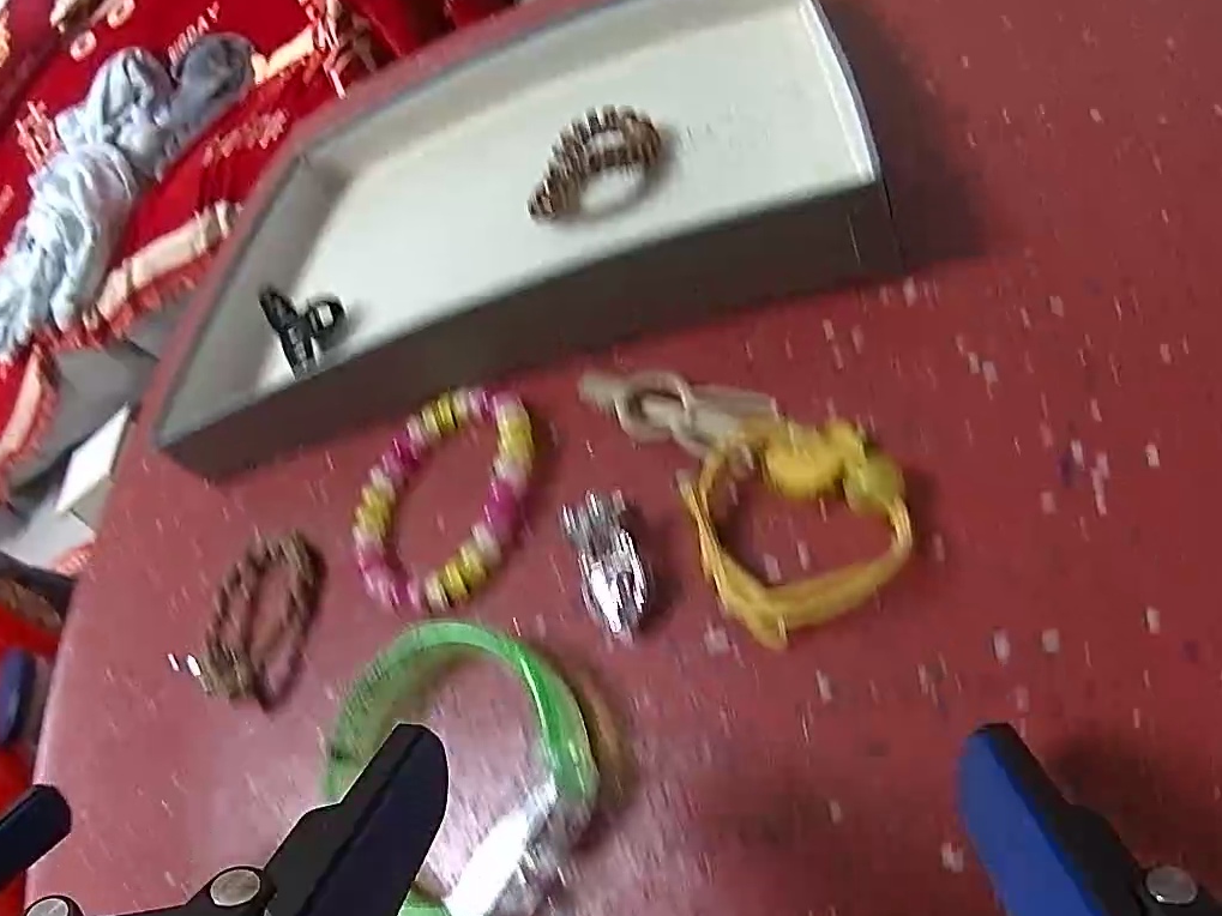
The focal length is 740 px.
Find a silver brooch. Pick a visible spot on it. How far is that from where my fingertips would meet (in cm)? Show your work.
Where the fingertips would meet: at (704, 743), depth ≈ 12.9 cm
Silver brooch: at (614, 572), depth ≈ 17.2 cm
Ahead = object depth − fingertip depth = 17.2 − 12.9 = 4.3 cm
Right of the fingertips ≈ -2.1 cm
Down from the fingertips ≈ -2.9 cm
Total distance = √(ahead² + right² + down²) = √(4.3² + (-2.1)² + (-2.9)²) = 5.6 cm
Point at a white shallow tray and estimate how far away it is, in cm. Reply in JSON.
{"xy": [402, 216], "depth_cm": 30.4}
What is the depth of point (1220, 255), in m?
0.159
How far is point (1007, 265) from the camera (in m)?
0.181
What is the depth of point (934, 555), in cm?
15.5
